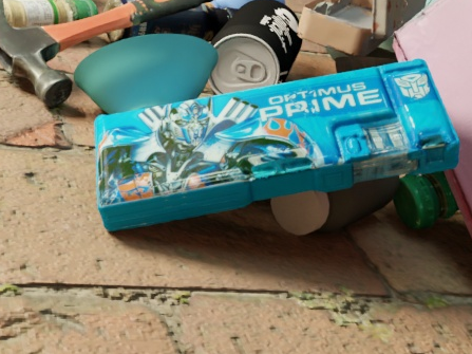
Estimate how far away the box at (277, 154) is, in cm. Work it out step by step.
Edge pixels: (95, 175), (447, 113)
Actual size ~ 26.2 cm
Apparent size = sqrt((447 - 95)**2 + (175 - 113)**2) = 357 px
Focal length ~ 970 px
Depth = focal length * actual size / apparent size = 970 * 26.2 / 357 = 71.2 cm
